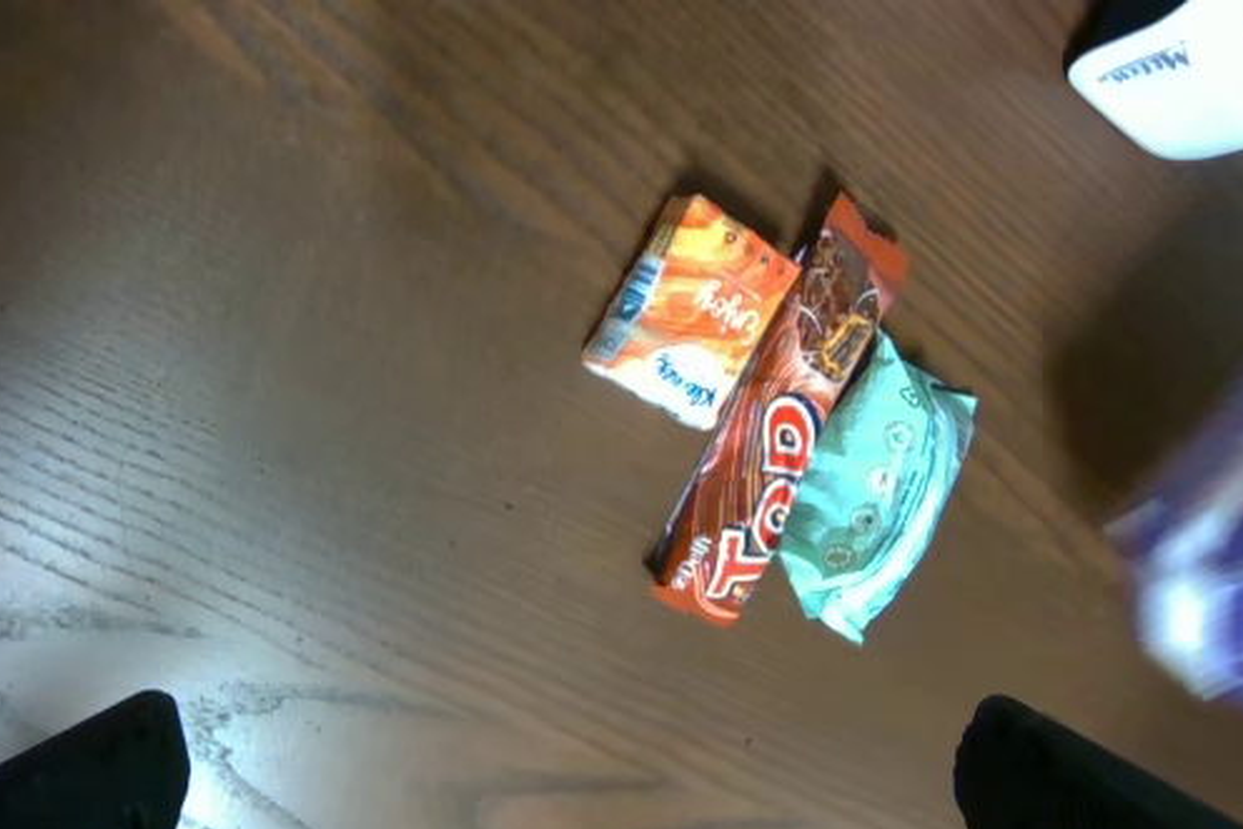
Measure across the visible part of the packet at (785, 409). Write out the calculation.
Actual span ~ 16.9 cm
Endpoints: (686, 609), (874, 233)
Apparent span = sqrt((874 - 686)**2 + (609 - 233)**2) = 420 px
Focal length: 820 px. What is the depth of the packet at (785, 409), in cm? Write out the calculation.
Distance from the camera = focal length * actual span / apparent span = 820 * 16.9 / 420 = 33.0 cm
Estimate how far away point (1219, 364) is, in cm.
42.4
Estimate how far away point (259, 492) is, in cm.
29.4
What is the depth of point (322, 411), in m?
0.29
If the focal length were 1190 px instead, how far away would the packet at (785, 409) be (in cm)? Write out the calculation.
Distance from the camera = focal length * actual span / apparent span = 1190 * 16.9 / 420 = 47.9 cm
